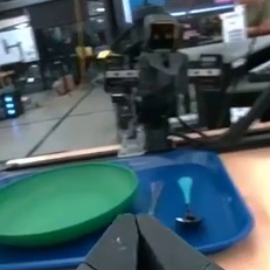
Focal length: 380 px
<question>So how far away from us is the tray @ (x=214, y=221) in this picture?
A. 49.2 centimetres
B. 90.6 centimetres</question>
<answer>A. 49.2 centimetres</answer>
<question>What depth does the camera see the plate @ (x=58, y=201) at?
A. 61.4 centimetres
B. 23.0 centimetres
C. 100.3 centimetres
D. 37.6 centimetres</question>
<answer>A. 61.4 centimetres</answer>
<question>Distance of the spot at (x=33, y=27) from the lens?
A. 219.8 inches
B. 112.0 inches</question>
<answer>A. 219.8 inches</answer>
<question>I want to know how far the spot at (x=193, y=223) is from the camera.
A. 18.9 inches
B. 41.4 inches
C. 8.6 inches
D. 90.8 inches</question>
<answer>A. 18.9 inches</answer>
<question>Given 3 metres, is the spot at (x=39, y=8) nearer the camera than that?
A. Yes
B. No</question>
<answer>B. No</answer>
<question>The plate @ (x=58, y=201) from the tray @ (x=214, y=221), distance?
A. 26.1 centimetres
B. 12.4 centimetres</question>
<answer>A. 26.1 centimetres</answer>
